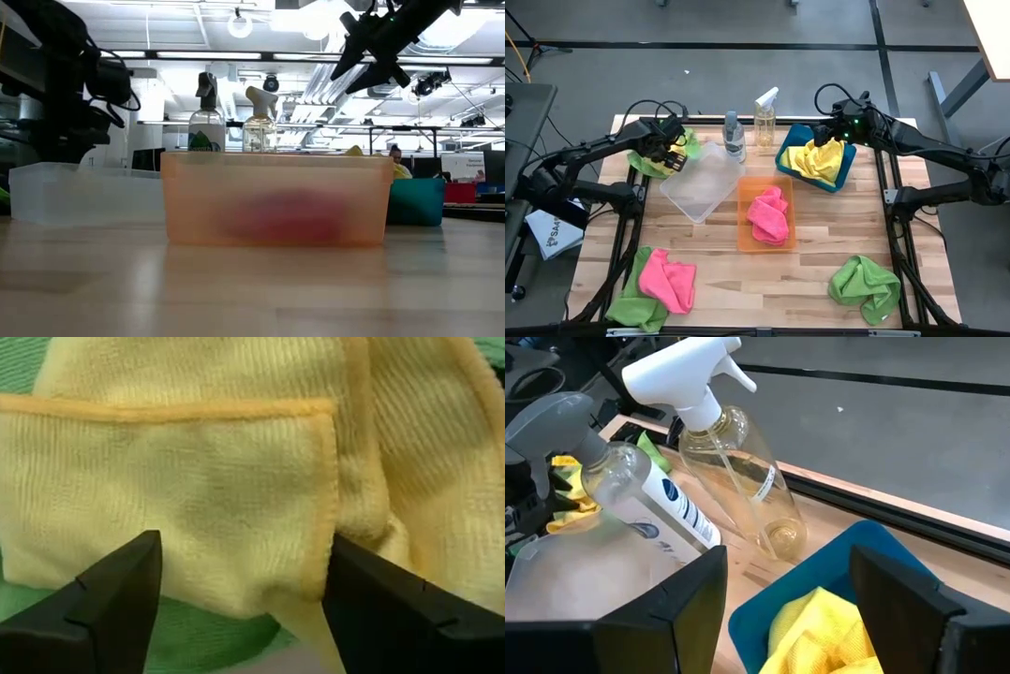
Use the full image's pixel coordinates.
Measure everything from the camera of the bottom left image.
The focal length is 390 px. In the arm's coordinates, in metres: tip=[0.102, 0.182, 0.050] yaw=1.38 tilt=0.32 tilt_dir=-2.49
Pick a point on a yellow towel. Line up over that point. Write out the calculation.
Yellow towel: pixel (216, 480)
Going straight down, the gripper lands at: (243, 551)
Error right in the picture ≈ -0.007 m
Error up in the picture ≈ 0.020 m
Picture right, in the arm's axes = (cos(yaw), sin(yaw)) = (cos(1.38), sin(1.38)) = (0.190, 0.982)
Picture up, in the arm's axes = (-sin(yaw), cos(yaw)) = (-0.982, 0.190)
Move = error right * picture right + error up * picture up = -0.007 * (0.190, 0.982) + 0.020 * (-0.982, 0.190) = (-0.021, -0.003) m
Target = tip + move = (0.102, 0.182) + (-0.021, -0.003) = (0.081, 0.179) m
Length of the move = sqrt((-0.021)^2 + (-0.003)^2) = 0.021 m
Lined up to begin with (within 0.02 m)? 0.021 >= 0.02, so no
